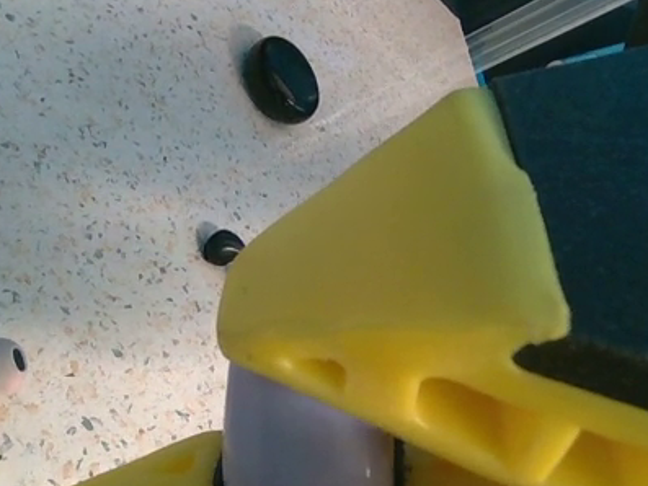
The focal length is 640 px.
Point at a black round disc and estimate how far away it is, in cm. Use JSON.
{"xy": [281, 77], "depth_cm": 33.1}
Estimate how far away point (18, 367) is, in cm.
16.9
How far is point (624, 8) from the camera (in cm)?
74.3
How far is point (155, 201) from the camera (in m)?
0.253
